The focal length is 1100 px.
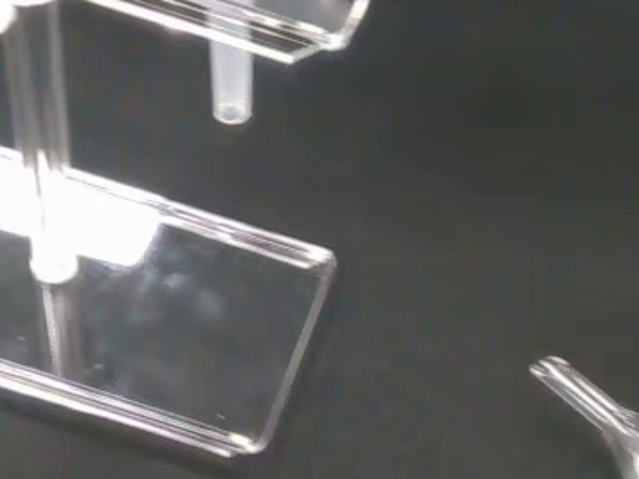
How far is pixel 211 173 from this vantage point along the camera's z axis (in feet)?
1.545

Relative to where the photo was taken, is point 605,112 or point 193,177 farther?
point 605,112

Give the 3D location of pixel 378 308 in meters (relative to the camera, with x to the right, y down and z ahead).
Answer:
(0.024, 0.028, 0.438)

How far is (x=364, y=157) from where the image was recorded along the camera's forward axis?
19.21 inches

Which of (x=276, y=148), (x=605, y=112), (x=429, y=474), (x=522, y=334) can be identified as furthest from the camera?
(x=605, y=112)

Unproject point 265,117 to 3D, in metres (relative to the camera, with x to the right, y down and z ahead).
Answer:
(-0.024, -0.055, 0.495)

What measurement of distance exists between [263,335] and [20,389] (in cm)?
9.0

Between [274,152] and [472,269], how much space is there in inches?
4.00

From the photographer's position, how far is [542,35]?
553mm

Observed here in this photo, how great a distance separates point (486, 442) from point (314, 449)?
0.065 m

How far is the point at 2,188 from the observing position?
1.478 feet

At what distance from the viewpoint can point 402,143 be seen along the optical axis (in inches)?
19.54

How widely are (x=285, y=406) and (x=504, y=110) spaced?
0.636 ft

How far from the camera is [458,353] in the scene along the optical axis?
16.93 inches

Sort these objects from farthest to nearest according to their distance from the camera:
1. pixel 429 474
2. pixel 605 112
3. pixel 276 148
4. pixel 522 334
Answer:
pixel 605 112
pixel 276 148
pixel 522 334
pixel 429 474

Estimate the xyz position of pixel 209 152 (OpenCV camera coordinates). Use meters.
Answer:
(-0.048, -0.038, 0.478)

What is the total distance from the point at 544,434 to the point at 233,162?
0.174 metres

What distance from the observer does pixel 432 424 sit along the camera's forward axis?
0.409m

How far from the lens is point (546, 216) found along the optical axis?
480 mm

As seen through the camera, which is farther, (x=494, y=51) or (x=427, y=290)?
(x=494, y=51)

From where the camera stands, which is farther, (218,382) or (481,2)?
(481,2)

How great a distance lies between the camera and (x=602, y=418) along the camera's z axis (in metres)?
0.408

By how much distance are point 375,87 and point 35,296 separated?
0.620 ft
